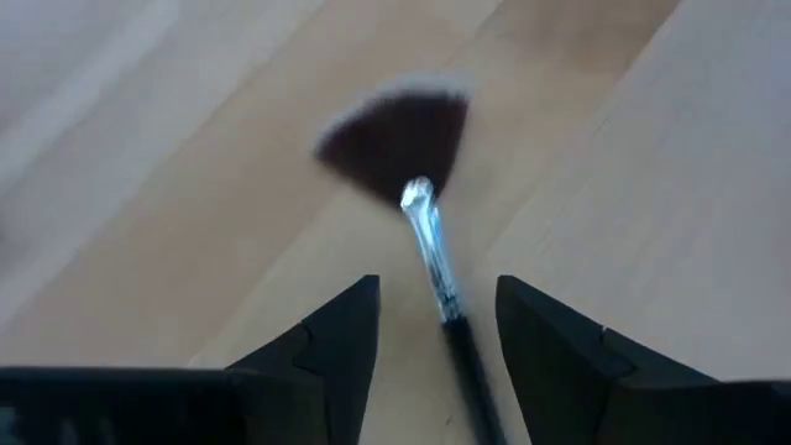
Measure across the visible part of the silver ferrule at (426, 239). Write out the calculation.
Real span: about 4.0 cm
Edge pixels: (412, 180), (447, 320)
Span in the image = sqrt((447 - 412)^2 + (320 - 180)^2) = 144 px
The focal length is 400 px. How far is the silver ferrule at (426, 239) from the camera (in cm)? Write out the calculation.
Distance = focal length * real span / span in the image = 400 * 4.0 / 144 = 11.1 cm
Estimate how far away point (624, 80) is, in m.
0.12
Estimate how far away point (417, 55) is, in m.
0.12
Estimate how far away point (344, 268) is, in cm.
11.0
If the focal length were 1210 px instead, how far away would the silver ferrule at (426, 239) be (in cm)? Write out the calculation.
Distance = focal length * real span / span in the image = 1210 * 4.0 / 144 = 33.6 cm
